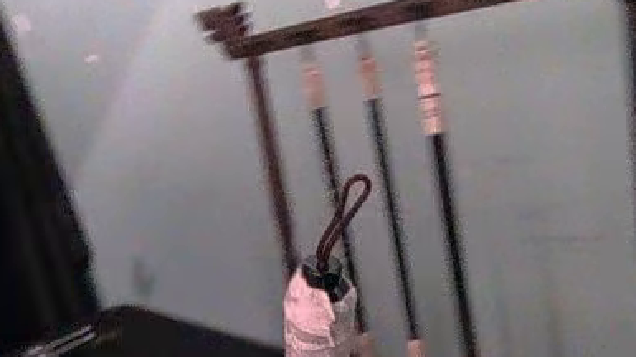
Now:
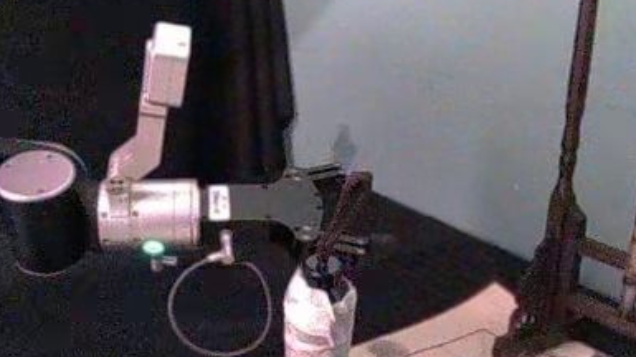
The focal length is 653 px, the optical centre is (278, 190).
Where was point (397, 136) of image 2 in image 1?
[183, 261]
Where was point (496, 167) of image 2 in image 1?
[272, 277]
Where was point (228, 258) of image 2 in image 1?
out of view
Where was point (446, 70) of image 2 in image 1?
[206, 192]
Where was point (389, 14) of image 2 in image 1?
[144, 146]
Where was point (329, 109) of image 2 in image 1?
[120, 245]
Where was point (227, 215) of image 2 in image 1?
out of view
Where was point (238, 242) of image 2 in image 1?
out of view
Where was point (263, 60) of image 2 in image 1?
[45, 209]
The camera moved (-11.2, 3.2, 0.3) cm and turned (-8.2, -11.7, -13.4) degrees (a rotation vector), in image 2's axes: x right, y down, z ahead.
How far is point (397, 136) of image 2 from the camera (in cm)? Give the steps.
Match in image 1: (183, 261)
Lens distortion: small
With the camera's turn undone = (183, 261) rotated by (8.2, 11.7, 13.4) degrees = (313, 159)
Disparity in x = 313 - 397 = -84 px
Pixels from centre = 313 - 278 = 35 px
Depth = (focal length × move right - pixels from centre × move ahead) / disparity = (653 × (-11.2) - 35 × 0.3) / (-84) = (-7313.6 - 10.5) / (-84) = -7324.1 / (-84) = 87.2 cm
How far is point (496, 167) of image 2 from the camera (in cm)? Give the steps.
Match in image 1: (272, 277)
Lens distortion: small
With the camera's turn undone = (272, 277) rotated by (8.2, 11.7, 13.4) degrees = (396, 196)
Disparity in x = 396 - 496 = -100 px
Pixels from centre = 396 - 278 = 118 px
Depth = (focal length × move right - pixels from centre × move ahead) / disparity = (653 × (-11.2) - 118 × 0.3) / (-100) = (-7313.6 - 35.4) / (-100) = -7349 / (-100) = 73.5 cm
